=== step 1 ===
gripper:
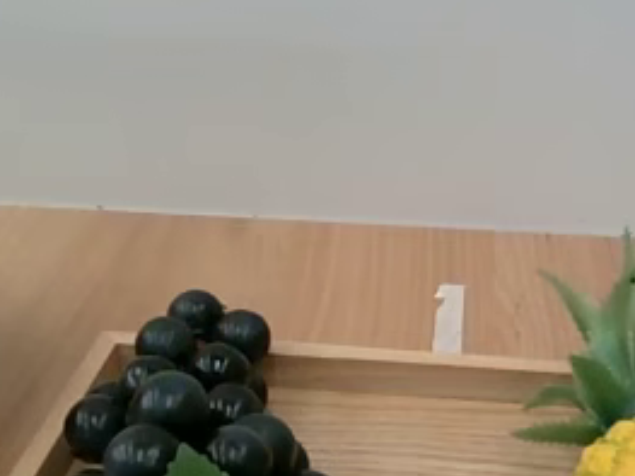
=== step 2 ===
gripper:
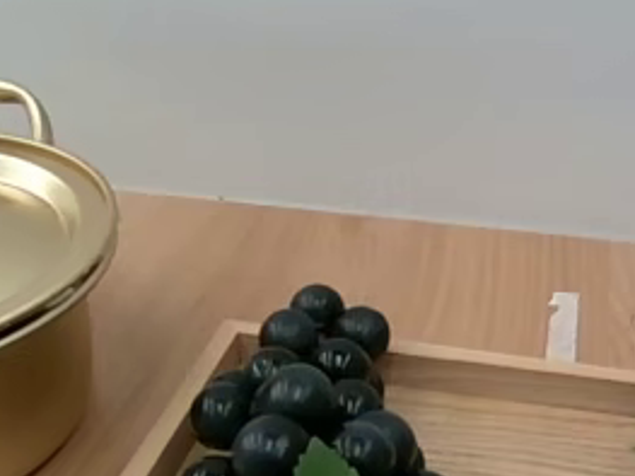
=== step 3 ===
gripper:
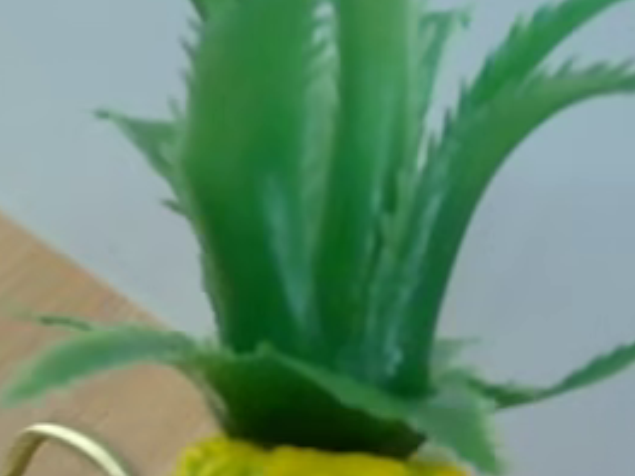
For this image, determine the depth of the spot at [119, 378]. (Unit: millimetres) 442 mm
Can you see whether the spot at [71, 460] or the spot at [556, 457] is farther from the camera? the spot at [71, 460]
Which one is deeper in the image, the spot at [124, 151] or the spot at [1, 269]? the spot at [1, 269]
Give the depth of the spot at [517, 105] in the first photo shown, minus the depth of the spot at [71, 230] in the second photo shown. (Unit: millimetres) 116 mm
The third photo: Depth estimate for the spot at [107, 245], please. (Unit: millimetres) 451 mm
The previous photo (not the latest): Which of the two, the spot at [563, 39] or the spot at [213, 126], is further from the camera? the spot at [213, 126]
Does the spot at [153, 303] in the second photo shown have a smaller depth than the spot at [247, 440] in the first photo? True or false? false
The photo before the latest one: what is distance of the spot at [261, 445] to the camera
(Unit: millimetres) 237 mm
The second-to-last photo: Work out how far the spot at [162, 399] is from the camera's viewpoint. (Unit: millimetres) 365 mm
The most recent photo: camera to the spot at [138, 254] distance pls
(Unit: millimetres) 437 mm
